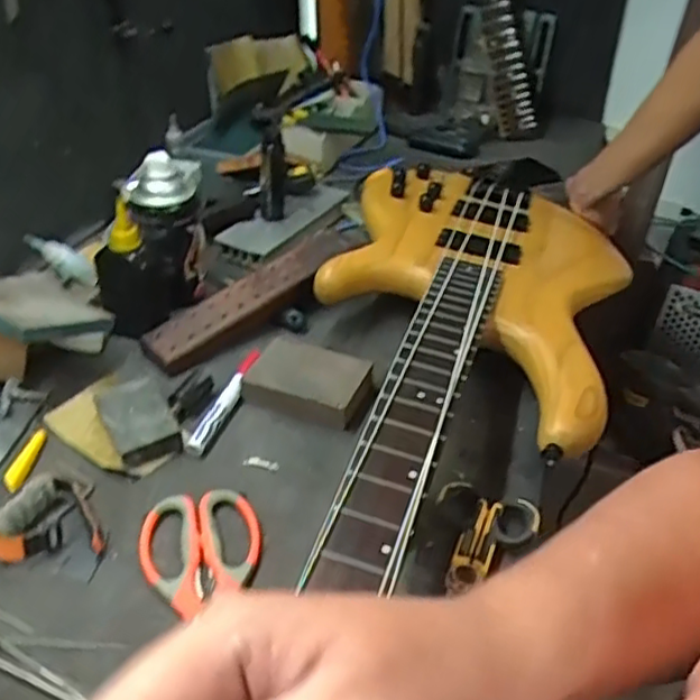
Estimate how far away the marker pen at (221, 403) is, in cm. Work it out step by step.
Edge pixels: (259, 350), (190, 454)
Physical size parallel to the image plane ≈ 10.7 cm
Apparent size = √((259 - 190)² + (454 - 350)²) = 125 px
Focal length ≈ 730 px
Distance from the camera = focal length × physical size / apparent size = 730 × 10.7 / 125 = 62.5 cm
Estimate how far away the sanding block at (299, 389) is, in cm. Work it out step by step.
Edge pixels: (251, 366), (365, 400)
Physical size parallel to the image plane ≈ 10.4 cm
Apparent size = √((365 - 251)² + (400 - 366)²) = 119 px
Distance from the camera = focal length × physical size / apparent size = 730 × 10.4 / 119 = 63.8 cm
